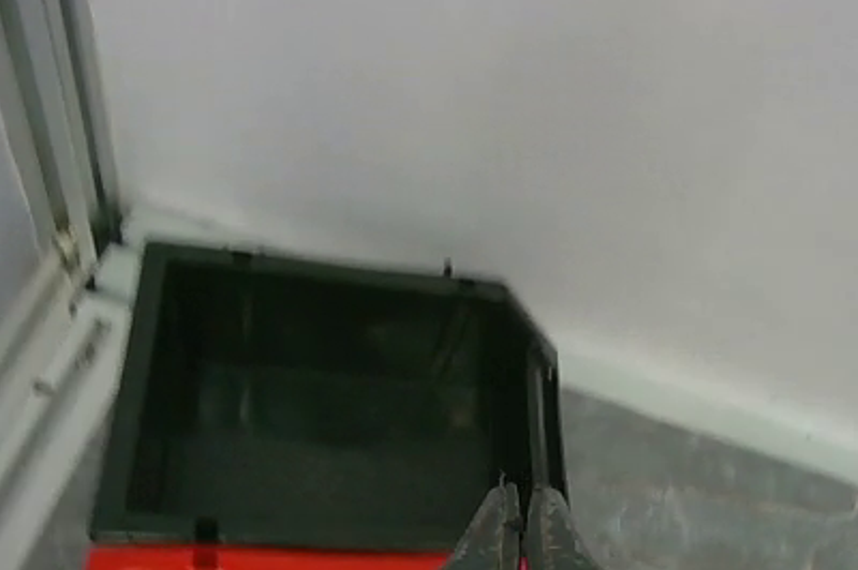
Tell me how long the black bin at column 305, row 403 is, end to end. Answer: 17.9 cm
